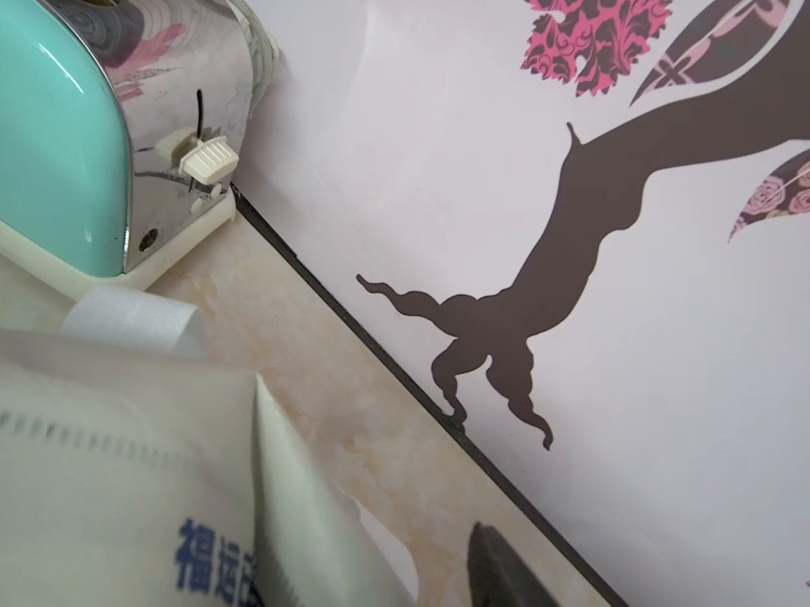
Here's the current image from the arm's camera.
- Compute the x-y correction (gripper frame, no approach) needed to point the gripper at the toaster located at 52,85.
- Left by 0.161 meters; up by 0.088 meters
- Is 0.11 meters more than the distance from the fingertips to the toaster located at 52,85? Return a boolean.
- False
